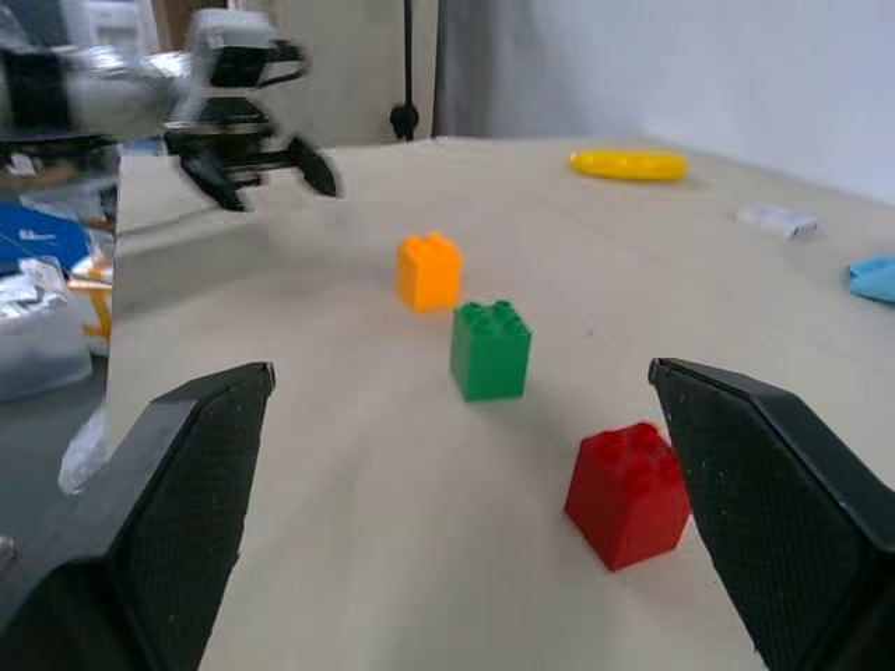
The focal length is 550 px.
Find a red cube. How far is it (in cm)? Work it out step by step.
Position in the image: (629, 503)
Opposite edges: (603, 432), (645, 558)
Span in the image = √((645 - 603)² + (558 - 432)²) = 133 px
Real span ≈ 4.7 cm
Distance from the camera = focal length · real span / span in the image = 550 · 4.7 / 133 = 19.4 cm
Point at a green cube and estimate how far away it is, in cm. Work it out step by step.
Position in the image: (492, 338)
Opposite edges: (491, 306), (491, 399)
Span in the image = 399 - 306 = 93 px
Real span ≈ 4.6 cm
Distance from the camera = focal length · real span / span in the image = 550 · 4.6 / 93 = 27.2 cm
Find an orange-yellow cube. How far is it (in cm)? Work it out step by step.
Position in the image: (430, 259)
Opposite edges: (429, 234), (429, 311)
Span in the image = 311 - 234 = 77 px
Real span ≈ 4.9 cm
Distance from the camera = focal length · real span / span in the image = 550 · 4.9 / 77 = 35.0 cm
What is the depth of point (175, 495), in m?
0.065
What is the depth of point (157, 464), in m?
0.064
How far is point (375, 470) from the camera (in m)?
0.233
